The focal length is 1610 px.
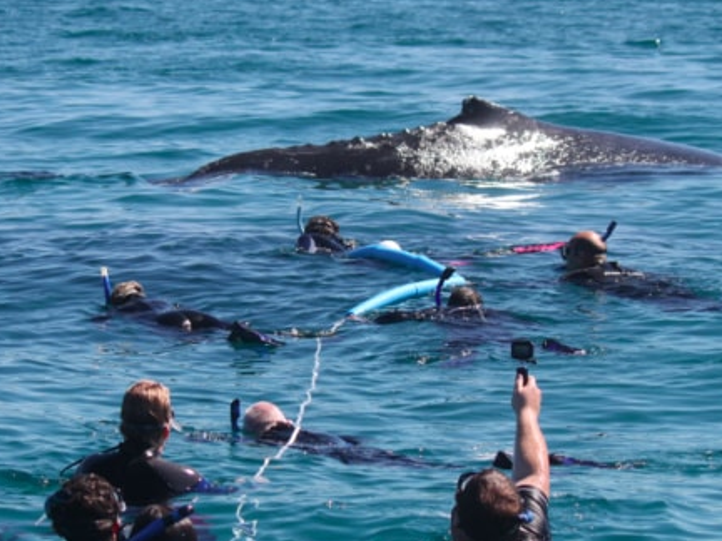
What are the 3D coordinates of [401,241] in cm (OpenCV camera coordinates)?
(49, -35, 1915)

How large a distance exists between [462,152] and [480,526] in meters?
15.3

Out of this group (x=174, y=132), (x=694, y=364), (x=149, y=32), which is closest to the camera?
(x=694, y=364)

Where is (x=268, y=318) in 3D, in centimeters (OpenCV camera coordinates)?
(-89, 46, 1554)

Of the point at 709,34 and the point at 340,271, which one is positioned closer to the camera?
the point at 340,271

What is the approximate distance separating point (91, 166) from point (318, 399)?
14.2 m

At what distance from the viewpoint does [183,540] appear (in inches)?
281

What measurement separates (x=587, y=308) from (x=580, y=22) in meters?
52.4

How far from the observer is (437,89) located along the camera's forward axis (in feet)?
125

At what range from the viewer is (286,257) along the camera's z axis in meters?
18.2

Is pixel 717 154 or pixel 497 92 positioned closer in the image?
pixel 717 154

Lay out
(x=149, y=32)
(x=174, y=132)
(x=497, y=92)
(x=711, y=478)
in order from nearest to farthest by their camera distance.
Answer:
(x=711, y=478) → (x=174, y=132) → (x=497, y=92) → (x=149, y=32)

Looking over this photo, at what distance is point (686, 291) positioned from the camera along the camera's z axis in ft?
53.2

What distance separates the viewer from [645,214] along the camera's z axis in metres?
20.8

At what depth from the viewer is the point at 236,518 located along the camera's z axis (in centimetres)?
988

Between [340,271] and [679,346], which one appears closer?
[679,346]

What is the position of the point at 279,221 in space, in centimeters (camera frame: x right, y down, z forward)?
(-104, -63, 2067)

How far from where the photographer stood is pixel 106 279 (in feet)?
49.5

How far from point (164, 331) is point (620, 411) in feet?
14.9

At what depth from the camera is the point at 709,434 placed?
11838 mm

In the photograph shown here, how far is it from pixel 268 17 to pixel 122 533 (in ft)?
193

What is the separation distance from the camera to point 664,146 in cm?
2483

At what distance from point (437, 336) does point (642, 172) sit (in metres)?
9.81
